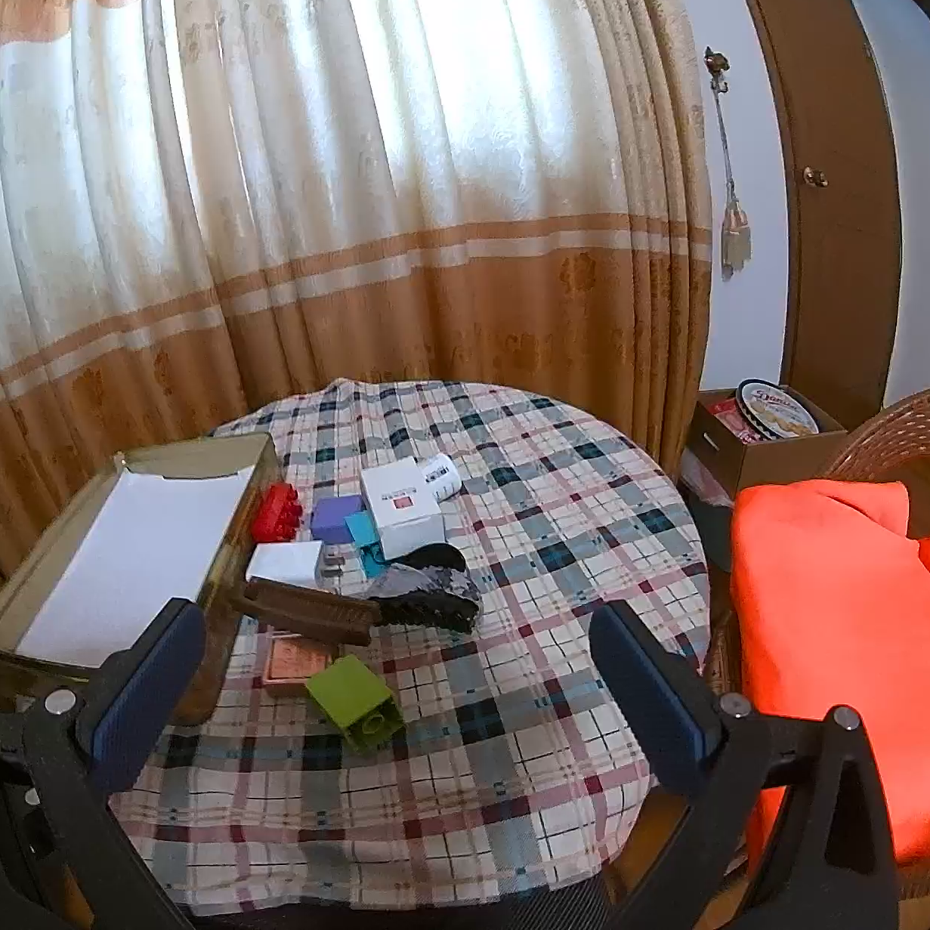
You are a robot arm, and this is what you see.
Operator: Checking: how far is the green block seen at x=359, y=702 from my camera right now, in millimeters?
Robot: 202
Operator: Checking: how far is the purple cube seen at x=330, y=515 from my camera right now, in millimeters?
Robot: 362
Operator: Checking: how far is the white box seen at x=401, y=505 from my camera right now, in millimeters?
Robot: 291
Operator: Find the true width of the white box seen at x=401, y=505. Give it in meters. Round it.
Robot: 0.04
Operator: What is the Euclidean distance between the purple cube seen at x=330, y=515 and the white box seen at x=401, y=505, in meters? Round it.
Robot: 0.09
